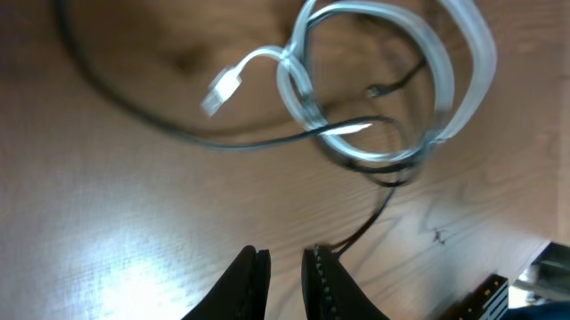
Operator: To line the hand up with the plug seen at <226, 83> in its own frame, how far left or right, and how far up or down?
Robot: 4.4 centimeters left, 3.0 centimeters up
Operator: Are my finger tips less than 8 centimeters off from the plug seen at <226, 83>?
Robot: No
